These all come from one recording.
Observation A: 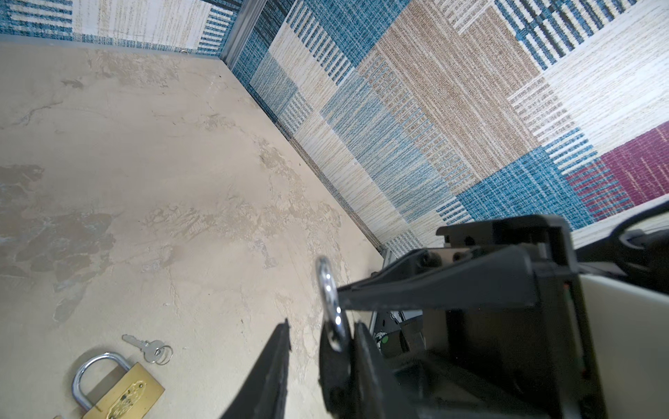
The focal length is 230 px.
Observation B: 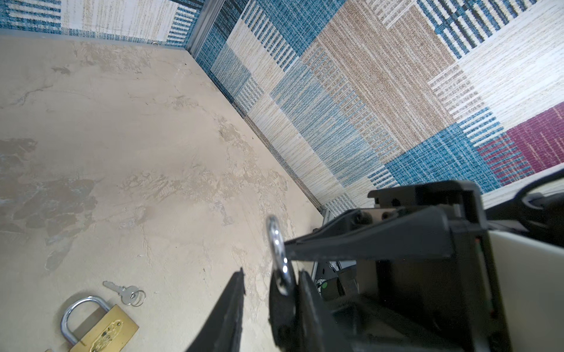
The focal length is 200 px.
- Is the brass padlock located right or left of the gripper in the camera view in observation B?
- left
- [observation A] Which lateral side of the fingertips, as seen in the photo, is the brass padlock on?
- left
